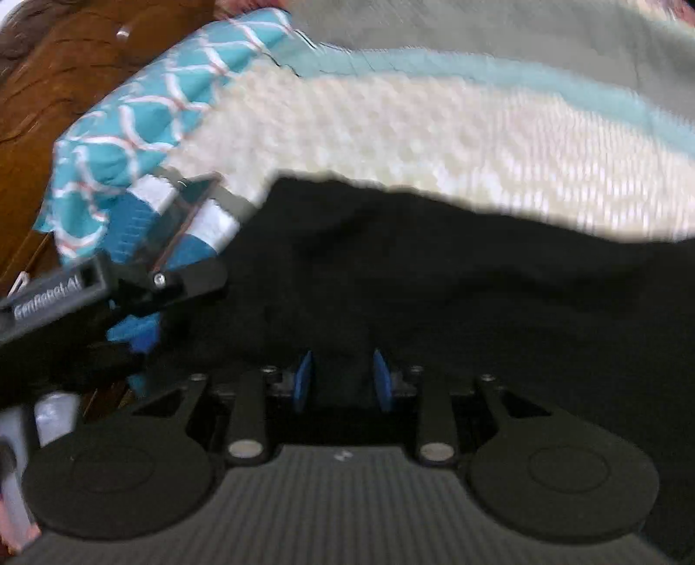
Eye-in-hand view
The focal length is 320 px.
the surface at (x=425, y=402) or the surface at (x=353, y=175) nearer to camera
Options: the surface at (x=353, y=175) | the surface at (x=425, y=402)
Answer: the surface at (x=425, y=402)
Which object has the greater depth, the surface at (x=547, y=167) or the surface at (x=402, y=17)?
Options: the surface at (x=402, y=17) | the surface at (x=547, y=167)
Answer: the surface at (x=402, y=17)
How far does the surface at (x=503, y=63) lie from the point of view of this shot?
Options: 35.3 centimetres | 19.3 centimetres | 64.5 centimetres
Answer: 35.3 centimetres
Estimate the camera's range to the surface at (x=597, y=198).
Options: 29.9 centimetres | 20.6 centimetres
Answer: 20.6 centimetres
